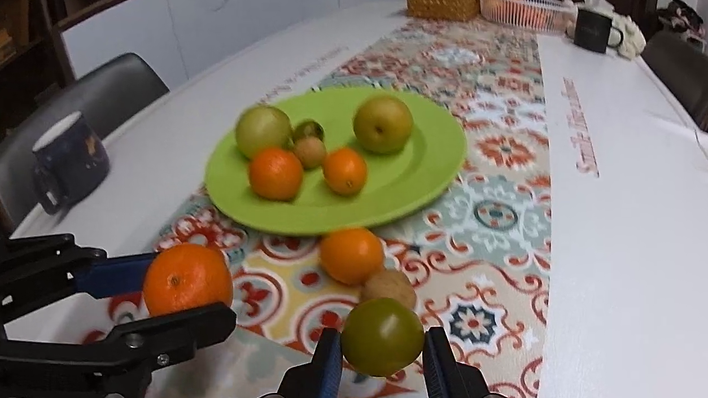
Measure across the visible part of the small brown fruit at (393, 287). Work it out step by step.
Actual span ≈ 2.6 cm
Edges: (364, 283), (414, 291)
Apparent span = √((414 − 364)² + (291 − 283)²) = 51 px
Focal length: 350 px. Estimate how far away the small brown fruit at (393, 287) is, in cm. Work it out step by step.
Distance from the camera = focal length × actual span ÷ apparent span = 350 × 2.6 ÷ 51 = 17.8 cm
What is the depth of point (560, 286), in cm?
19.5
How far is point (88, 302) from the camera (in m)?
0.196
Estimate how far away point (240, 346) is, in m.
0.177
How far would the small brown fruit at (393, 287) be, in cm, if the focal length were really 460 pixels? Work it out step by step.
Distance from the camera = focal length × actual span ÷ apparent span = 460 × 2.6 ÷ 51 = 23.5 cm
